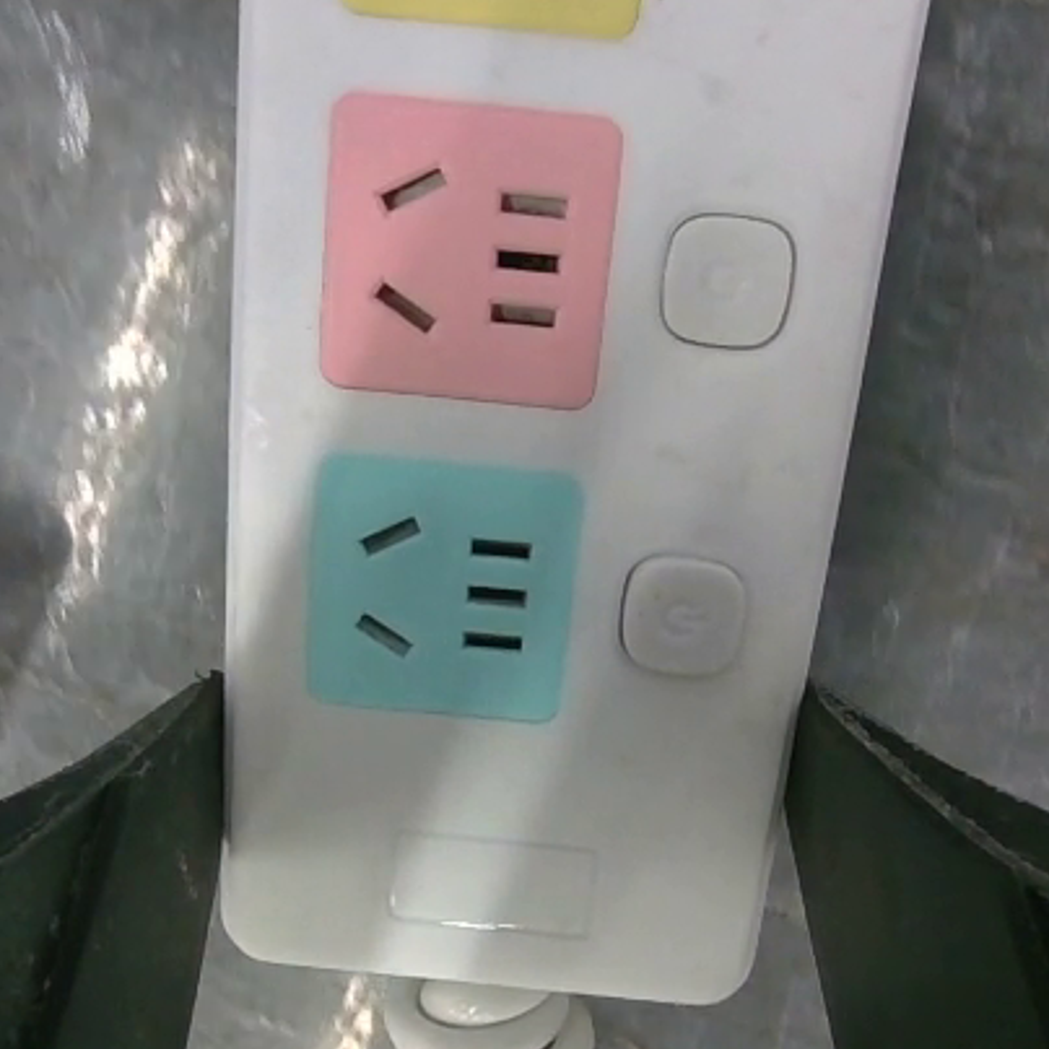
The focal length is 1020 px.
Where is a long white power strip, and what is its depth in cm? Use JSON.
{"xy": [562, 214], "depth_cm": 11.4}
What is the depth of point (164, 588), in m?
0.16
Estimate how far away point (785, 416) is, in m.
0.12
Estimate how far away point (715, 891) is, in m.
0.14
